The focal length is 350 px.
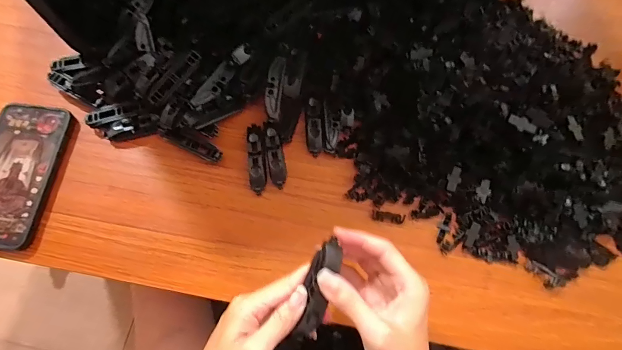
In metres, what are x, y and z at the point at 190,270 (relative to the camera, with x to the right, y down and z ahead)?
(-0.125, 0.099, 0.358)

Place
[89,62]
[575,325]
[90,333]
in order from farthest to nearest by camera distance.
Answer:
[90,333], [89,62], [575,325]

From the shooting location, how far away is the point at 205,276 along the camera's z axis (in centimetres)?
35.6

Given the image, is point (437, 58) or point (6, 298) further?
point (6, 298)

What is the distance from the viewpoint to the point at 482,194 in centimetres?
36.6

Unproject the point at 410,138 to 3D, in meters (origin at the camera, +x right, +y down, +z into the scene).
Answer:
(0.107, -0.039, 0.371)

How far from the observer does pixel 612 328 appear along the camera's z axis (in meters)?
0.350

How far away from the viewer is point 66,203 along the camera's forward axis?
14.93 inches

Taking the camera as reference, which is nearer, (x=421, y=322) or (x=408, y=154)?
(x=421, y=322)

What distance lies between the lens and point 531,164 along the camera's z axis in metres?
0.349

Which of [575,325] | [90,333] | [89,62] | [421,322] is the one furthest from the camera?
[90,333]

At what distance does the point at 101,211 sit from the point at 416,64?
1.225 ft

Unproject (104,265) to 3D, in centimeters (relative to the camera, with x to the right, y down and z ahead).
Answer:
(-21.3, 9.3, 35.8)

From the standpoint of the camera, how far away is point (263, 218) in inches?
14.93

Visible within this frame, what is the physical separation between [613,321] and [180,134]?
1.636ft

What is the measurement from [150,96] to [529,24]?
464 millimetres

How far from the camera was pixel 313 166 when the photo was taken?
15.63 inches

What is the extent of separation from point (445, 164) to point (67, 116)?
0.429 m

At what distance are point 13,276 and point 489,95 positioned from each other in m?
1.199

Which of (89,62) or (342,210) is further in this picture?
(89,62)

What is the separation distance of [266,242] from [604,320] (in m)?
0.355

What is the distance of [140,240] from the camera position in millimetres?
367

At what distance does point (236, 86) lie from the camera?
399 millimetres
